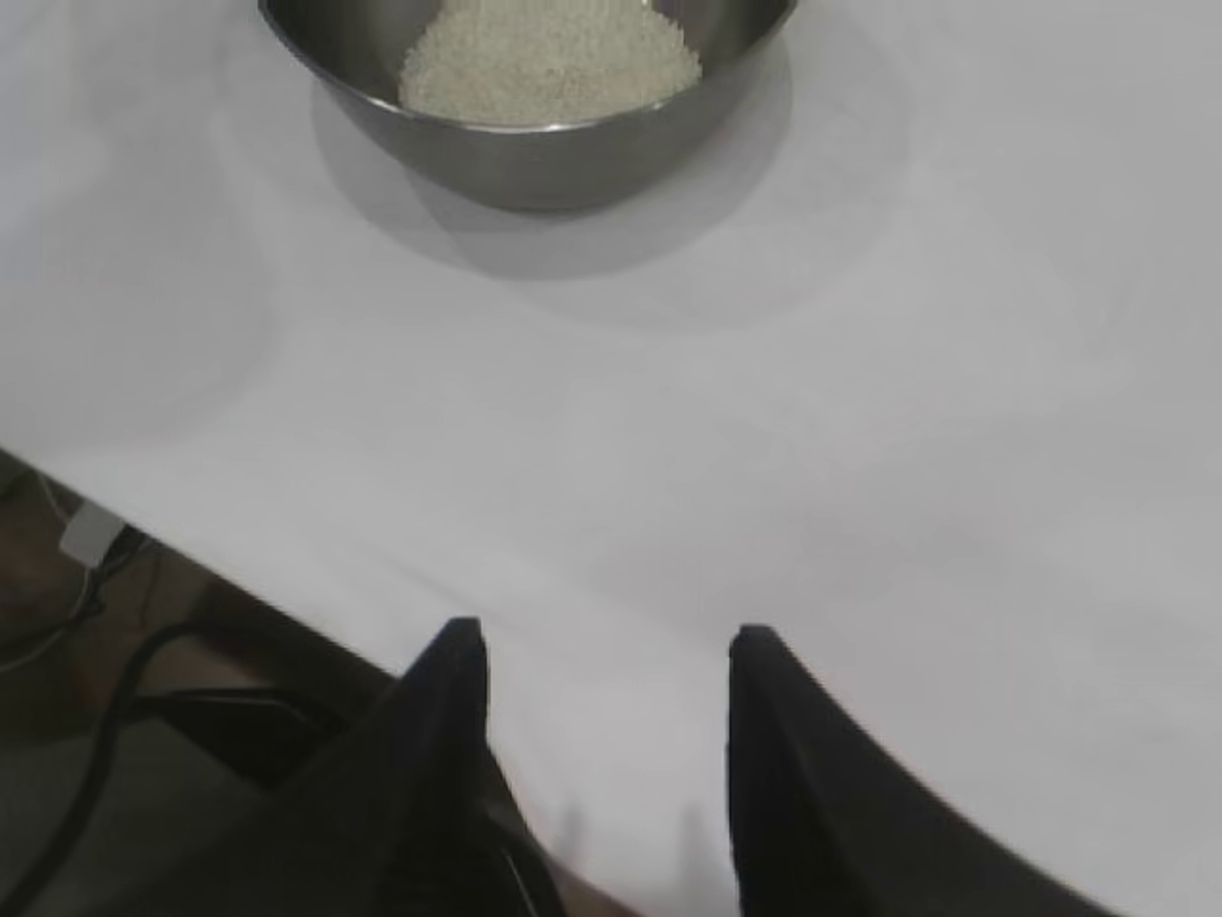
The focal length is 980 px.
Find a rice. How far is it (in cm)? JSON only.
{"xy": [548, 62], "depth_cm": 35.6}
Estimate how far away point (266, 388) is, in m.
0.310
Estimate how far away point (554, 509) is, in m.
0.292
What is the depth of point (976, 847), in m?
0.076
